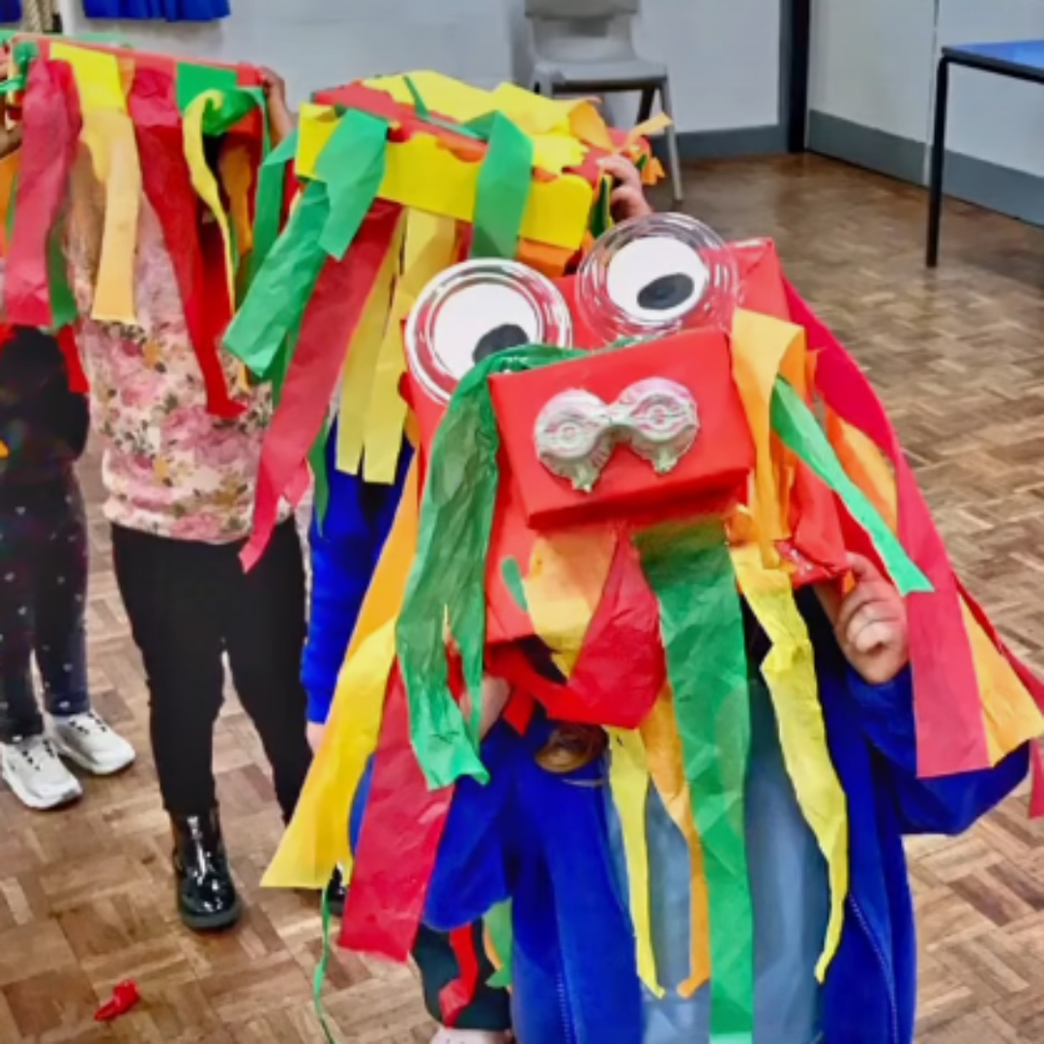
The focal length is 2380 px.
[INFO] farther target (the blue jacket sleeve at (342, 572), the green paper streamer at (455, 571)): The blue jacket sleeve
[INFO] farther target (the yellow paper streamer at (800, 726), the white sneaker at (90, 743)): The white sneaker
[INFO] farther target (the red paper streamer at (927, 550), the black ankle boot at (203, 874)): The black ankle boot
